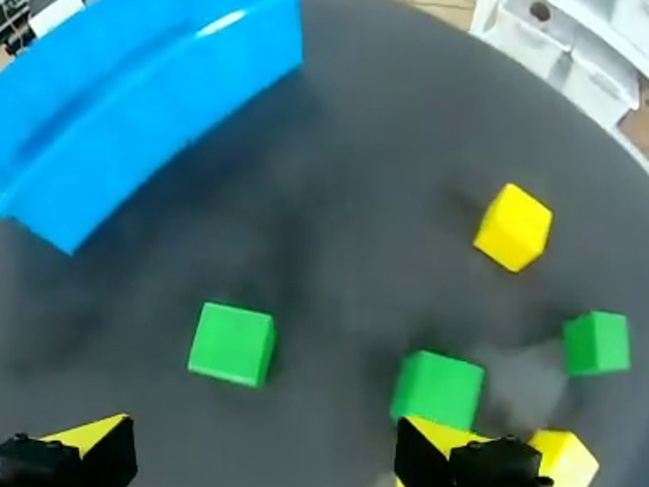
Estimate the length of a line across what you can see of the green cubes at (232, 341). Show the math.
Actual size ≈ 3.1 cm
Edge pixels: (223, 381), (241, 309)
Apparent size = √((241 − 223)² + (381 − 309)²) = 74 px
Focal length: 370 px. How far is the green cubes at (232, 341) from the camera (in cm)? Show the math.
Distance from the camera = focal length × actual size / apparent size = 370 × 3.1 / 74 = 15.5 cm
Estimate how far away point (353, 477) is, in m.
0.150
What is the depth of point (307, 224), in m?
0.191
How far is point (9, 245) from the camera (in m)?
0.214
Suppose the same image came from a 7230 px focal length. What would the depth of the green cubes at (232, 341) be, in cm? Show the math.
Distance from the camera = focal length × actual size / apparent size = 7230 × 3.1 / 74 = 302.9 cm
